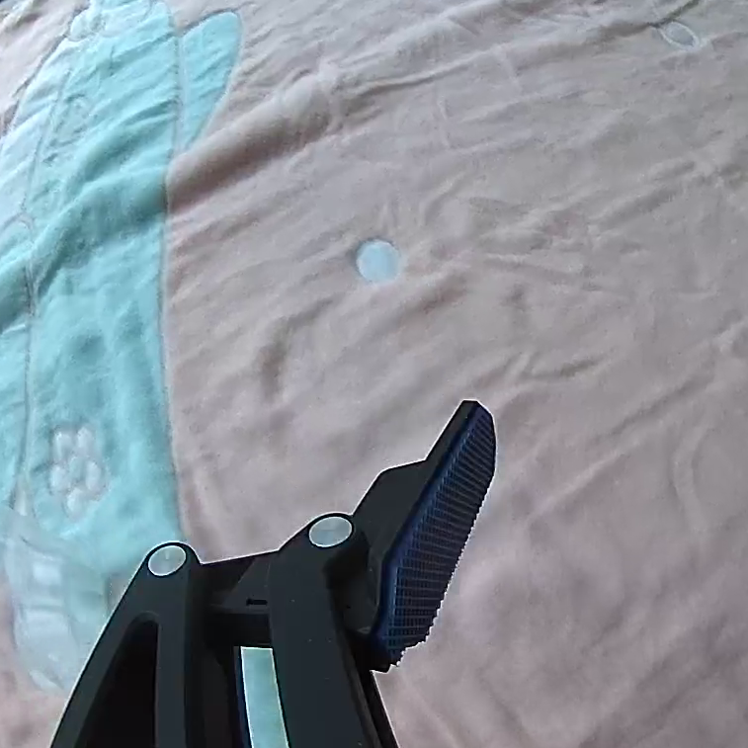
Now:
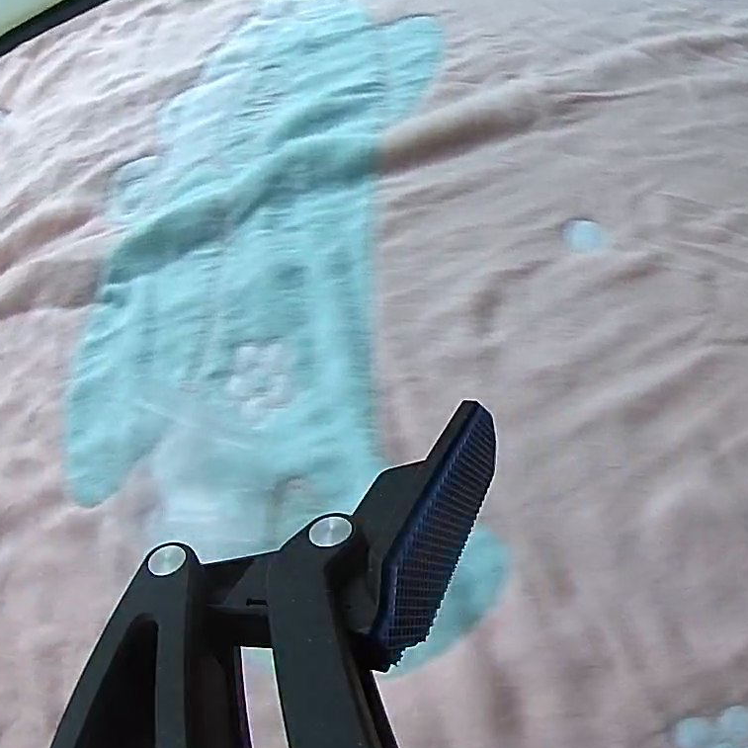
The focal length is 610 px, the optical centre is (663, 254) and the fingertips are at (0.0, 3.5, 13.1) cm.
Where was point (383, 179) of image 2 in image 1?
[172, 218]
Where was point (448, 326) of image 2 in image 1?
[236, 391]
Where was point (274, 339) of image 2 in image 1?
[81, 423]
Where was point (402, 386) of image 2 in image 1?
[199, 467]
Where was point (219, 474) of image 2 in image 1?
[59, 577]
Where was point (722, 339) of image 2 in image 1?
[536, 373]
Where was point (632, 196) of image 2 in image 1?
[431, 203]
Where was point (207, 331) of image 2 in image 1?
[26, 420]
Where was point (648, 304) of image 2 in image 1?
[447, 340]
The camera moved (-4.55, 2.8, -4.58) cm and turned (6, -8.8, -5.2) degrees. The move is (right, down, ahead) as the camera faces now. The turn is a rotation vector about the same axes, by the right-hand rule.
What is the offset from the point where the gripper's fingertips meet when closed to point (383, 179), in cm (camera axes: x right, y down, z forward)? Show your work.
Same point in image 1: (172, 218)
Lens distortion: too large to triangulate
Estimated depth ≈ 29.4 cm
Right of the camera ≈ -14.7 cm
Down from the camera ≈ -4.0 cm
From the fingertips = (right, down, depth) - fingertips = (-14.7, -4.0, 29.4) - (0.0, 3.5, 13.1) = (-14.7, -7.5, 16.3) cm
Would closing now pinch that exact spot? no
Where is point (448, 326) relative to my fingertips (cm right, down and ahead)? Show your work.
Same point in image 1: (236, 391)
Lens distortion: too large to triangulate
Estimated depth ≈ 25.0 cm
Right of the camera ≈ -9.3 cm
Down from the camera ≈ 3.1 cm
From the fingertips = (right, down, depth) - fingertips = (-9.3, 3.1, 25.0) - (0.0, 3.5, 13.1) = (-9.3, -0.4, 11.9) cm
Would closing now pinch that exact spot? no
